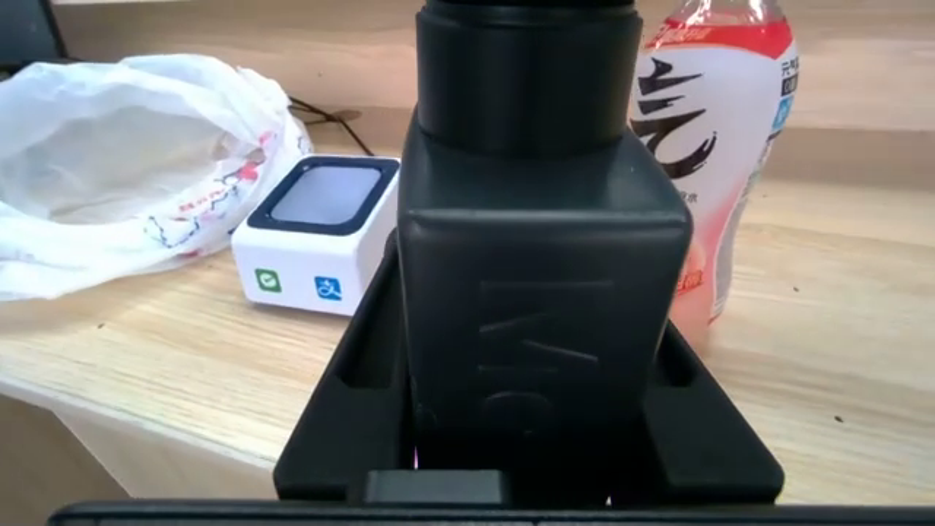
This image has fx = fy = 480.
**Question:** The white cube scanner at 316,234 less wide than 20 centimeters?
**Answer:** yes

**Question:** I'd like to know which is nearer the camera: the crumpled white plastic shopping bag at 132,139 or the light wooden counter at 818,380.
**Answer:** the light wooden counter

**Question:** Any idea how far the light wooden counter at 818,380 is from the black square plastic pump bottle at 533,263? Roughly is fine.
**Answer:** ~29 centimeters

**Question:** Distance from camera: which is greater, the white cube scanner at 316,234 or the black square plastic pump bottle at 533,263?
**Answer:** the white cube scanner

